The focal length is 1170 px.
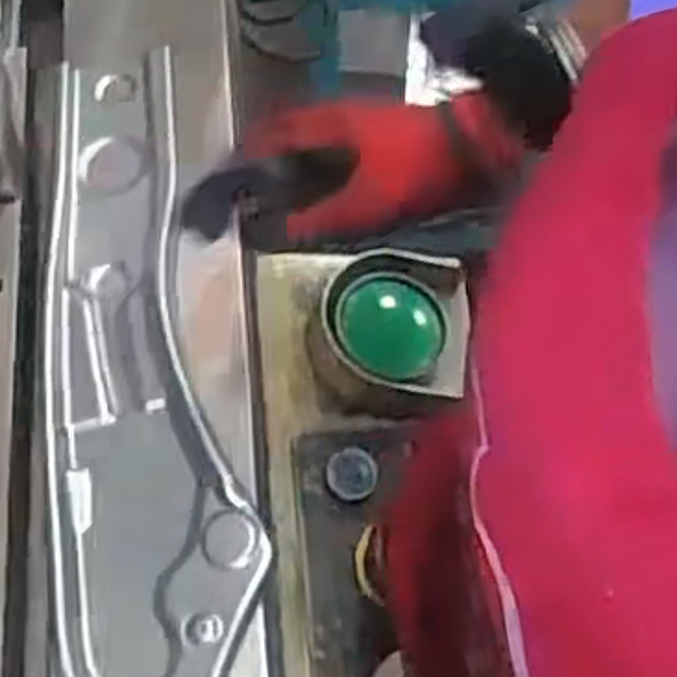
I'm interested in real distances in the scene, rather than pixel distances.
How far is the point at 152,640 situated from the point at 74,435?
12.3 cm

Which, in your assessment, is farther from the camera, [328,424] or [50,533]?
[328,424]

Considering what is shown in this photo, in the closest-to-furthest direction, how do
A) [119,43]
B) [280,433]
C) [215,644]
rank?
[215,644], [280,433], [119,43]

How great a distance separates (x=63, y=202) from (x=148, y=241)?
0.060 metres

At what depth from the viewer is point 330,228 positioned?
1.795ft

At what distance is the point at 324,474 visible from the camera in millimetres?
669

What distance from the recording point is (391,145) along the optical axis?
54.8 cm

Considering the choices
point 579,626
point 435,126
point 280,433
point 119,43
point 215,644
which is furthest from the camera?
point 119,43

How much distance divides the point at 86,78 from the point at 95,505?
0.285m

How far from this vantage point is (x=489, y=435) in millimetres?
313

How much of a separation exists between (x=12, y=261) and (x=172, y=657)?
245 mm

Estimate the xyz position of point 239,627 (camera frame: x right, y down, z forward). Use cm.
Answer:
(-5.0, 14.7, 60.6)

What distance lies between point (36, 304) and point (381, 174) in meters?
0.256

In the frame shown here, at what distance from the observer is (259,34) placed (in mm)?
1050

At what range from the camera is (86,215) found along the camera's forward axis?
71.8cm

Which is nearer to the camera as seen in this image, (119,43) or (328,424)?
(328,424)

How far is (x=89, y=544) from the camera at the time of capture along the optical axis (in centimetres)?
62.9

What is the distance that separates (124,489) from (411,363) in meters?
0.220

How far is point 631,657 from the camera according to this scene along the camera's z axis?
10.96 inches

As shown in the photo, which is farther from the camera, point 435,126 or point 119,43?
point 119,43

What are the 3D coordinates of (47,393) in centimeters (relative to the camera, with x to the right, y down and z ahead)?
(-16.4, 3.0, 66.6)

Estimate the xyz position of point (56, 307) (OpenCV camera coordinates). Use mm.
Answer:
(-166, -18, 695)

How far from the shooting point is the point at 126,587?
2.018 ft
